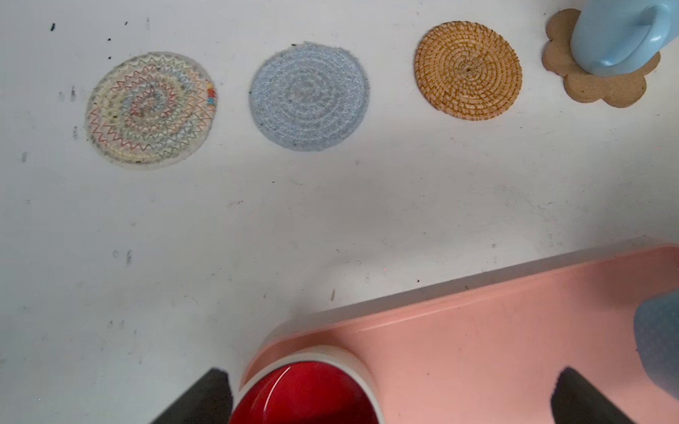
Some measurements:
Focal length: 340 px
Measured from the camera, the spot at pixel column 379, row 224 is 287 millimetres away.
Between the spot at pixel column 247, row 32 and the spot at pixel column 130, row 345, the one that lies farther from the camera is the spot at pixel column 247, row 32.
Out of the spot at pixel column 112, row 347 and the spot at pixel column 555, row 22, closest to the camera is the spot at pixel column 112, row 347.
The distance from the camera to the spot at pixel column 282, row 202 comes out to 297 millimetres.
